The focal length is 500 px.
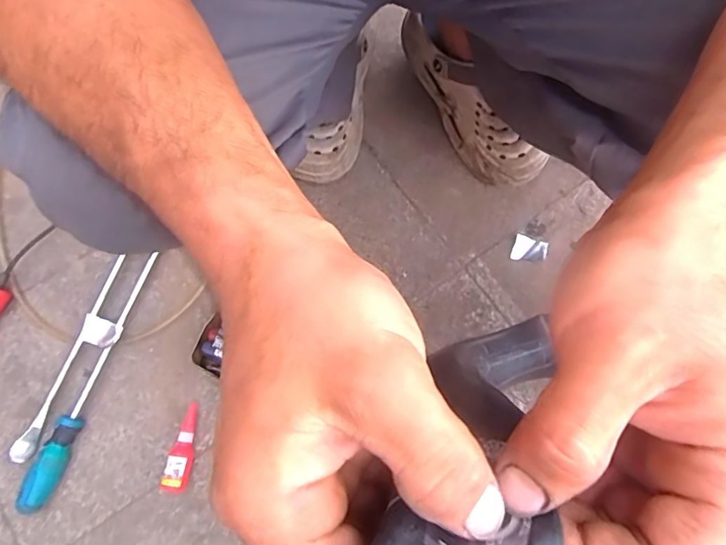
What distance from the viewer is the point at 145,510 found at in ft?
1.821

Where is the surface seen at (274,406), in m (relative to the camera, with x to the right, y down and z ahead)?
(-0.025, 0.038, 0.139)

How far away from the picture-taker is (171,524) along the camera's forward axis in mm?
551

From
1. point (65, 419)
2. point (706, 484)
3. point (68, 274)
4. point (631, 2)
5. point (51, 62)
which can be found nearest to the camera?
point (706, 484)

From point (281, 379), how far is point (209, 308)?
509 millimetres

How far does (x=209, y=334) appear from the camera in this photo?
1.877 ft

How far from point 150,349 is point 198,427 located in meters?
0.113

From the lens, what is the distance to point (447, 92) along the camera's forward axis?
654 mm

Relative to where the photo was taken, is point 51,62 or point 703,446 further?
point 51,62

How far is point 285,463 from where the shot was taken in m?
0.138

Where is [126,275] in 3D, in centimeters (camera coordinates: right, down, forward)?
(-29.9, 0.4, 62.7)

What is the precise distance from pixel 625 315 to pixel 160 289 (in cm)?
58.6

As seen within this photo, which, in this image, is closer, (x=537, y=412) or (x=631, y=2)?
(x=537, y=412)

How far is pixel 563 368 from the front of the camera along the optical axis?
0.148m

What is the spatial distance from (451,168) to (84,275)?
50.2cm

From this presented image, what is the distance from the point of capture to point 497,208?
2.174 ft

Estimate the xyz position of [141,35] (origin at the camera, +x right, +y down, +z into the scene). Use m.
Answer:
(-0.087, -0.093, 0.195)

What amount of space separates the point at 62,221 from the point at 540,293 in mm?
523

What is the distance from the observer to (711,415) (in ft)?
0.456

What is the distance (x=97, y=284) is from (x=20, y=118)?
37.4cm

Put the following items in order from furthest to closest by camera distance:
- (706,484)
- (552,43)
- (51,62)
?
1. (552,43)
2. (51,62)
3. (706,484)

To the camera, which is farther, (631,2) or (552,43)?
(552,43)

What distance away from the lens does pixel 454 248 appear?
64.4 cm
